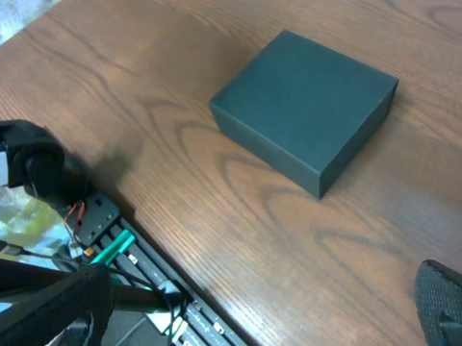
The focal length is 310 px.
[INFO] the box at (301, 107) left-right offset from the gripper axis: 6 centimeters to the right.
